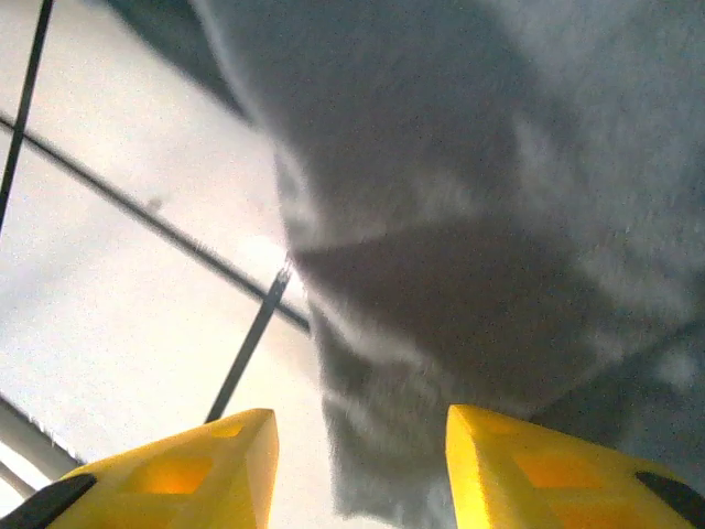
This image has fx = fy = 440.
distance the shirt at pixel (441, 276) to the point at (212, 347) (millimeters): 72
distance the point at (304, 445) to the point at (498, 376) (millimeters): 60
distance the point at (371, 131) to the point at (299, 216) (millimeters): 28
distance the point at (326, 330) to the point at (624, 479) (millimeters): 74
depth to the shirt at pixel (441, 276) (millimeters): 105
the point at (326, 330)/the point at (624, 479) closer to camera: point at (624, 479)
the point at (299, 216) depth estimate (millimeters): 114
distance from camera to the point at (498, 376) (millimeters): 106
